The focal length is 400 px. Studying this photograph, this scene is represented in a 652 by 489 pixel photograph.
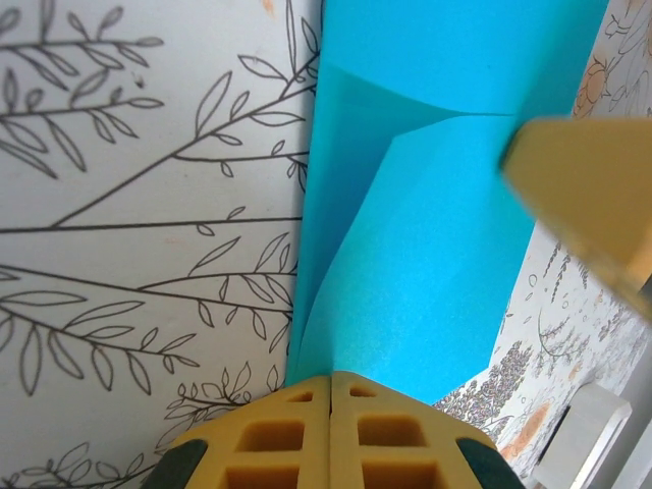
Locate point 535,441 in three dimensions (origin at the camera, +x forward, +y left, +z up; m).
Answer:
(0.283, -0.152, -0.140)

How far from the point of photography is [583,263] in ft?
0.36

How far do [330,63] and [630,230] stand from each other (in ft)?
0.23

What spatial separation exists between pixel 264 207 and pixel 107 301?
0.03m

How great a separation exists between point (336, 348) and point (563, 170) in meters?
0.07

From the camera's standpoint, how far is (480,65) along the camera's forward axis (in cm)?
8.4

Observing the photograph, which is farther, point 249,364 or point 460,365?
point 460,365

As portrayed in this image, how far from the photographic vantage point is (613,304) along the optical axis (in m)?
0.27

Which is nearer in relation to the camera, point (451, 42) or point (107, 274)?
point (107, 274)

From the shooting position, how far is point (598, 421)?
0.29 metres

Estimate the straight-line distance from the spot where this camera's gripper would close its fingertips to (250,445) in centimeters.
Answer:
2.7

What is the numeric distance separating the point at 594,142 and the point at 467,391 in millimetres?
105

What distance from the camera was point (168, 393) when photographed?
6.6 cm

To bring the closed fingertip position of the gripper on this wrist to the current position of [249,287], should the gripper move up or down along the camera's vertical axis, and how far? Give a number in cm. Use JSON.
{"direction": "up", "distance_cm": 2.7}

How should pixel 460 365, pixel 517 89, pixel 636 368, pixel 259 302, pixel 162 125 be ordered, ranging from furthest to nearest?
1. pixel 636 368
2. pixel 460 365
3. pixel 517 89
4. pixel 259 302
5. pixel 162 125

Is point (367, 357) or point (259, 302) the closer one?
point (259, 302)

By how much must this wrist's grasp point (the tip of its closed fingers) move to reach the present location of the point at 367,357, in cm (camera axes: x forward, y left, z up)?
(0.6, -0.9, 0.7)

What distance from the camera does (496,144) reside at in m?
0.10

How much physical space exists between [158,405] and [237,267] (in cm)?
2.7

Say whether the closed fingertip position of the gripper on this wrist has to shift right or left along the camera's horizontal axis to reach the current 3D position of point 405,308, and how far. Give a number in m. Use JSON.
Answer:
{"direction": "right", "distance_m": 0.019}

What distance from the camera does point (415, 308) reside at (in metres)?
0.10

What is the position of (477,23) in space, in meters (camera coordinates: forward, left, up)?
(0.078, -0.031, 0.043)

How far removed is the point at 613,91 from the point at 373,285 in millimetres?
114

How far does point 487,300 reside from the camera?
0.428 ft

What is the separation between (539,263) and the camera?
0.15m

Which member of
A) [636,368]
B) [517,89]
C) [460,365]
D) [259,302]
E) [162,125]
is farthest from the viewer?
[636,368]

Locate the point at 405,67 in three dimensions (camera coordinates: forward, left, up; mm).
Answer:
(71, -15, 32)
